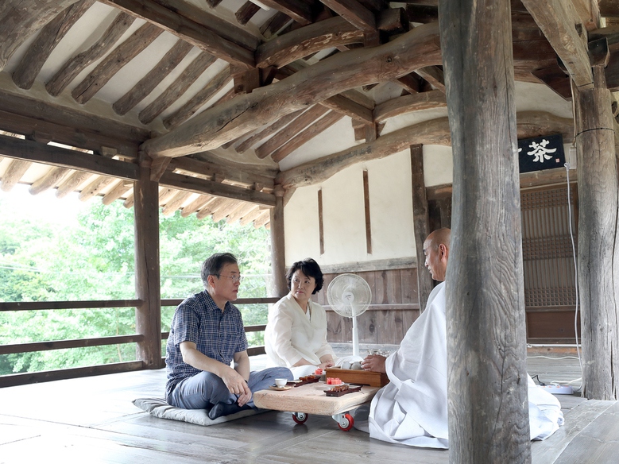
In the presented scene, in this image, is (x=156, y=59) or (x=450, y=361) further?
(x=156, y=59)

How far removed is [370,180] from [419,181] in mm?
898

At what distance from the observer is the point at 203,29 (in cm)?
534

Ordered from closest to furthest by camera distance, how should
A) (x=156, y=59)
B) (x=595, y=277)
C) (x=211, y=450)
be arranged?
(x=211, y=450)
(x=595, y=277)
(x=156, y=59)

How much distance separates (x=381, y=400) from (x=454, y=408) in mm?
1113

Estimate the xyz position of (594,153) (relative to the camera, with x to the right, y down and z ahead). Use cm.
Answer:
(202, -55, 376)

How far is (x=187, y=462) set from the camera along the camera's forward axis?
2529 millimetres

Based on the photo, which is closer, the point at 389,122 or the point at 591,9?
the point at 591,9

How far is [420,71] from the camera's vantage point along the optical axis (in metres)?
5.95

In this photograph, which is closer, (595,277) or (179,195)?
(595,277)

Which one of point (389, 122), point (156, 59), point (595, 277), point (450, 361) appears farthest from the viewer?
point (389, 122)

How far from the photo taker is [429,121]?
7389mm

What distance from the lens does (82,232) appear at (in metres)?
18.1

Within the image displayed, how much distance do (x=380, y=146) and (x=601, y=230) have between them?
4511 millimetres

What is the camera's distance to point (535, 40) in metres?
4.64

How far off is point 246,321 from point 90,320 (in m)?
4.77

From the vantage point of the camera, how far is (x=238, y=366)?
3.58 metres

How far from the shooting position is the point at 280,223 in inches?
359

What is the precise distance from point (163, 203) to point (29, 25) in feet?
21.2

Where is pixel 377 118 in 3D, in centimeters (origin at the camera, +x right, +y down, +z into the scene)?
(98, -162, 776)

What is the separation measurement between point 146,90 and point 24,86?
50.7 inches

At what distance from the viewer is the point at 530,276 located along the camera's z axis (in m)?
6.81

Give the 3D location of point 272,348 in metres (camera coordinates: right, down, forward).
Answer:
(-0.27, 0.88, 4.14)
